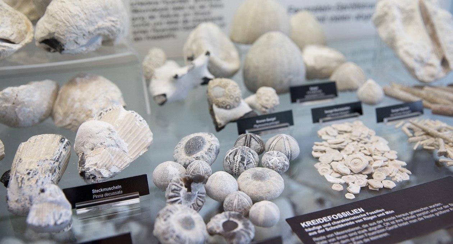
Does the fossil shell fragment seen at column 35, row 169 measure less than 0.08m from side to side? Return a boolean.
true
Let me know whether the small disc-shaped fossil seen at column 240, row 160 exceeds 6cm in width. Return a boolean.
false
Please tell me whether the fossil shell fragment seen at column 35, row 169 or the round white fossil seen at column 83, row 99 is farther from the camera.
round white fossil
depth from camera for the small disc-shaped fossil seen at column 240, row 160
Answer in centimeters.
41.3
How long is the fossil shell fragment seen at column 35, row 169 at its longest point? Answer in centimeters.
6.9
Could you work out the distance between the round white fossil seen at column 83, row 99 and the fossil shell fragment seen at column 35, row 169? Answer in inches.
4.2
